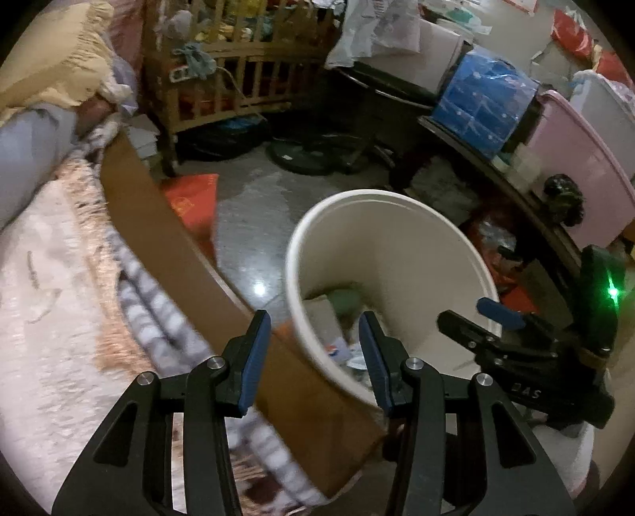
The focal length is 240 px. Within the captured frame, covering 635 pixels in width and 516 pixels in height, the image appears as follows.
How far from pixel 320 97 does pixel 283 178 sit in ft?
1.693

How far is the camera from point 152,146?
741 mm

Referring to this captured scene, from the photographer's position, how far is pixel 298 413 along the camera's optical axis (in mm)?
142

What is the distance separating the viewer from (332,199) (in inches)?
10.56

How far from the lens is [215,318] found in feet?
0.555

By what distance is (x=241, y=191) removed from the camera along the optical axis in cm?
90.4

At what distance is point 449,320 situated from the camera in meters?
0.158

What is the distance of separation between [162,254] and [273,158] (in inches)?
38.56

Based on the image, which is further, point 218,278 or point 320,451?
point 218,278

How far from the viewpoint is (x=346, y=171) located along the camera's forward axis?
111.5 centimetres

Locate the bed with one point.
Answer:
(51, 286)

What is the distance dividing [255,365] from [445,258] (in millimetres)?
318

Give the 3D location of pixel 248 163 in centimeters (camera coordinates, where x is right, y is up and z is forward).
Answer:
(-29.3, 42.5, 101.2)

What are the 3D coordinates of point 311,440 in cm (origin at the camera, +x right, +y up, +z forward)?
(-0.1, -12.2, 13.1)

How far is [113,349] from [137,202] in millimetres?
169

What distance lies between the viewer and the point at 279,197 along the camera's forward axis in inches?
36.51

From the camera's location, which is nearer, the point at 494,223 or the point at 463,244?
the point at 463,244

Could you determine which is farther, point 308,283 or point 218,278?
point 308,283
